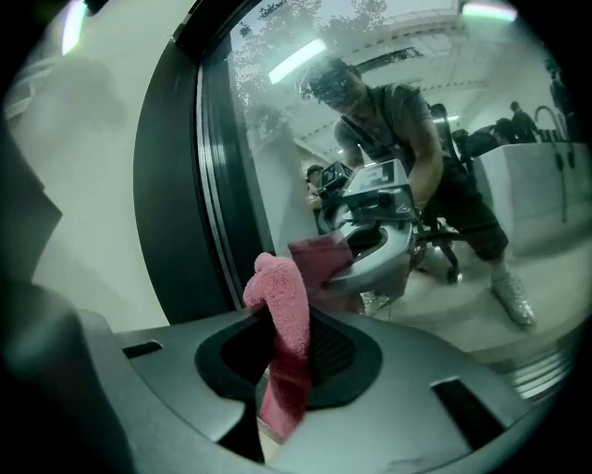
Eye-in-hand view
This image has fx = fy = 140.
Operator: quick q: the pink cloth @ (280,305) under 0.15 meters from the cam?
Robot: Yes
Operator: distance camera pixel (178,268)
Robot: Roughly 0.144 meters
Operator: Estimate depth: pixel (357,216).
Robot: Roughly 0.174 meters
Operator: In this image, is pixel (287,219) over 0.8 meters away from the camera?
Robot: No
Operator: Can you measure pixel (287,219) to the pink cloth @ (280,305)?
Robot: Roughly 0.285 meters
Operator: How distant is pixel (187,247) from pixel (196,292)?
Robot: Roughly 0.060 meters
